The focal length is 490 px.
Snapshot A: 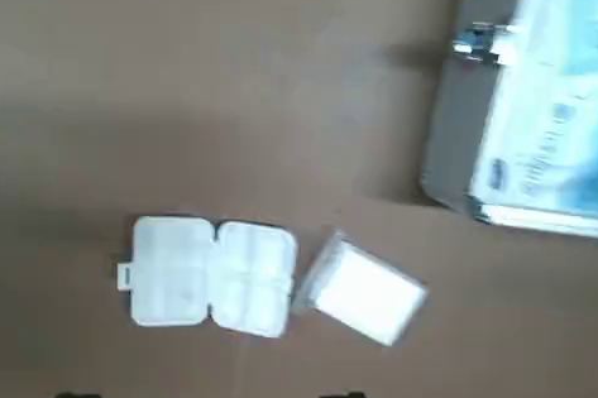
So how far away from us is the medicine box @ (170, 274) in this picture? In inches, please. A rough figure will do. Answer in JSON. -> {"estimate_in": 19}
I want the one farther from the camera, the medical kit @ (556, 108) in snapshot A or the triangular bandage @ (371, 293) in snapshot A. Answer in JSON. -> {"estimate": "triangular bandage"}
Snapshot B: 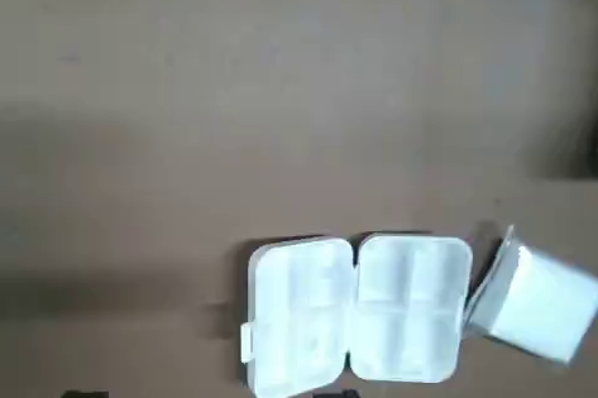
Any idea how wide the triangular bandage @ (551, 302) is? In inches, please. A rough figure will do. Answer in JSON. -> {"estimate_in": 3}
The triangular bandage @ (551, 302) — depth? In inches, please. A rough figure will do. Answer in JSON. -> {"estimate_in": 15}
